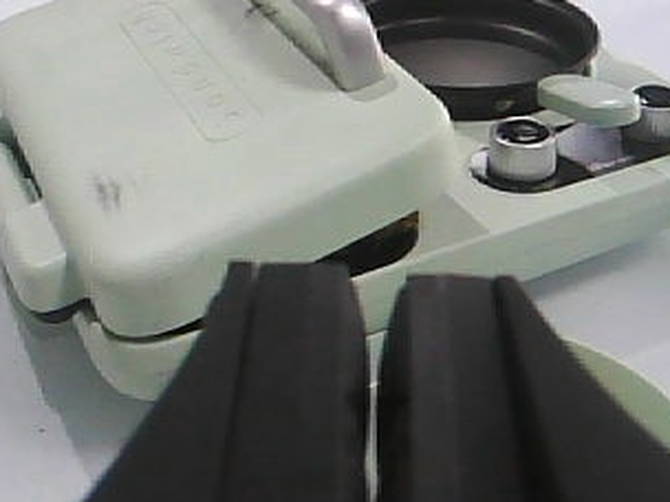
[request] distance from the surface at (428, 133) to the surface at (161, 203)?
[reply] approx. 11.3 cm
[request] distance from the surface at (585, 102) to the surface at (261, 31)?
[reply] approx. 16.1 cm
[request] distance from the surface at (274, 282) to the surface at (245, 23)?
[reply] approx. 44.1 cm
